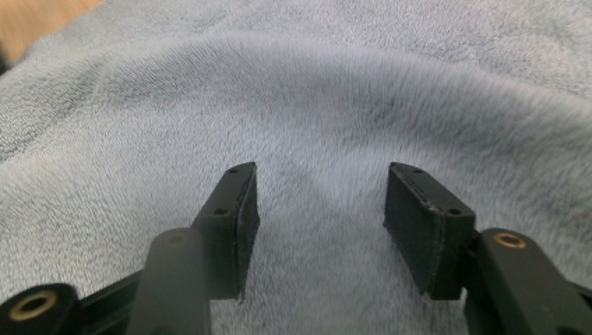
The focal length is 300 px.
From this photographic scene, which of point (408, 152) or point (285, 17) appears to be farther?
point (285, 17)

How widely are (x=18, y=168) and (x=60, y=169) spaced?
26mm

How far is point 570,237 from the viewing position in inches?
3.43

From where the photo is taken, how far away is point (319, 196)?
11.3 cm

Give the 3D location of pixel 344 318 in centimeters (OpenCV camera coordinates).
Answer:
(1.7, 5.3, 10.6)

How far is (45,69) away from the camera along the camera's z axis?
0.181 metres

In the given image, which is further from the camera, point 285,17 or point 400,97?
point 285,17

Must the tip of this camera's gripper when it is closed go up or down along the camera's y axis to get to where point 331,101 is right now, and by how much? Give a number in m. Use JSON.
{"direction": "up", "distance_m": 0.037}

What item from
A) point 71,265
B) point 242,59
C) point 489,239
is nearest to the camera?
point 489,239

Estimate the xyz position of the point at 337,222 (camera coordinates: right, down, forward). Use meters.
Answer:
(0.014, 0.019, 0.105)

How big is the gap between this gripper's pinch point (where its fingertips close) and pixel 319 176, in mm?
7

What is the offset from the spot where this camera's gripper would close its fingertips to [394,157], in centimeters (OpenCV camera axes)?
(2.9, -1.0, 0.5)

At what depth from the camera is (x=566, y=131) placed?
0.115 m

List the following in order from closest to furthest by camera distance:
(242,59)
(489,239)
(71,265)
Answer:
(489,239) → (71,265) → (242,59)

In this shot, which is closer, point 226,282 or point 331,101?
point 226,282

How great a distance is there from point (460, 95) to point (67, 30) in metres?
0.253

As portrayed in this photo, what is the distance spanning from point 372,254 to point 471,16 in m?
0.141

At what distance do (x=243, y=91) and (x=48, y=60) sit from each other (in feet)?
0.447

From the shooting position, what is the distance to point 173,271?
0.193ft

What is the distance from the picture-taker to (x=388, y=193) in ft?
0.321

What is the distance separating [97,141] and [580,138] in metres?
0.213

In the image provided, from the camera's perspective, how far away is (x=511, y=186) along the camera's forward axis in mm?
96

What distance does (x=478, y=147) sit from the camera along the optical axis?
0.105m

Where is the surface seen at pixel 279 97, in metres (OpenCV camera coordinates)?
(-0.008, -0.034, 0.148)

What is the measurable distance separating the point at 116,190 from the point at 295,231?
8.3 centimetres

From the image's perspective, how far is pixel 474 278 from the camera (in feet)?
0.228

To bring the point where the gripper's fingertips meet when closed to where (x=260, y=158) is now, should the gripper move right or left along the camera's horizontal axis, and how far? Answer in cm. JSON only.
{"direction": "left", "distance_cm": 2.4}
